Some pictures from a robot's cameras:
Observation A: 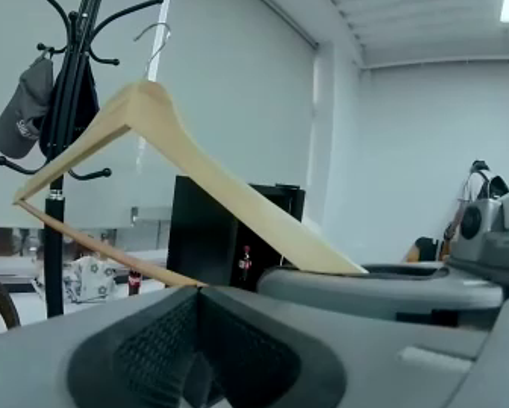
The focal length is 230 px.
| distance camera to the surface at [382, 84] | 282cm |
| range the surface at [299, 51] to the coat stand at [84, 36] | 218cm |
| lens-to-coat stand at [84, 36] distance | 36cm |
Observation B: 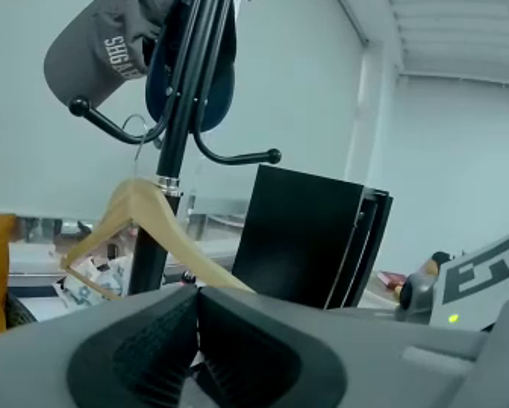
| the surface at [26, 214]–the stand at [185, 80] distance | 60cm |
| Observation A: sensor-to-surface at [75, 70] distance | 38cm |
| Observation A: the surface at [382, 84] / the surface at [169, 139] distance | 360cm |
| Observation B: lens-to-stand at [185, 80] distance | 26cm |
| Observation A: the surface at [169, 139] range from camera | 15cm |
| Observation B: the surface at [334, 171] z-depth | 200cm |
